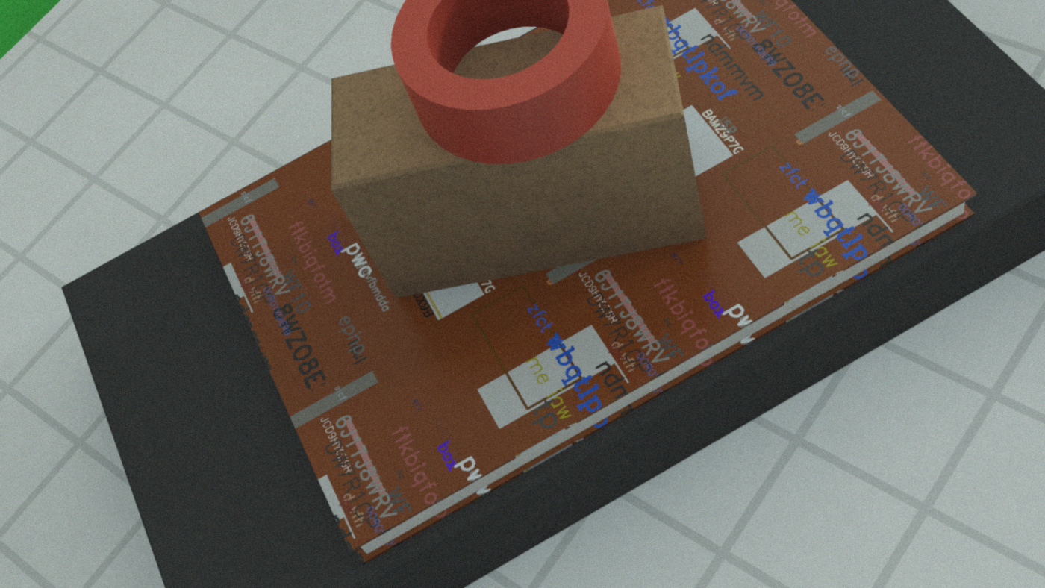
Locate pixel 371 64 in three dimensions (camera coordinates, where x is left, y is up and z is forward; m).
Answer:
(0.052, 0.079, 0.435)

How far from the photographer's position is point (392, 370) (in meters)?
0.32

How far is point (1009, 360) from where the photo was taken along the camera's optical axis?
1.078 ft

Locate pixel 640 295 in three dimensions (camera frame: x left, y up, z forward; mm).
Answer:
(-29, 0, 314)

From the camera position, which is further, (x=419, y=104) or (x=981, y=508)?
(x=981, y=508)

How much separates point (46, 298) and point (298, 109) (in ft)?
0.34

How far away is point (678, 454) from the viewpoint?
32.9cm

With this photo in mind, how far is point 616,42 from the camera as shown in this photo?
285mm

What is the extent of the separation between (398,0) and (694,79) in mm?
144

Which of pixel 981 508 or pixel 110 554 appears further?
pixel 110 554

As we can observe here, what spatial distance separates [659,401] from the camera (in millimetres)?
309

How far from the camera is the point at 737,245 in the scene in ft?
1.03

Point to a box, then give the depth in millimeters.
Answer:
(522,205), 300 millimeters

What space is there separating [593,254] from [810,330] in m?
0.06

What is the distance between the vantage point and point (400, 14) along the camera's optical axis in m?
0.28

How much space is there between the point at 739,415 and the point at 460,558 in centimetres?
8.0

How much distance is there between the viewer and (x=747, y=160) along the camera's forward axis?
32.8 centimetres

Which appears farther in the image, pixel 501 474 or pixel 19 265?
pixel 19 265
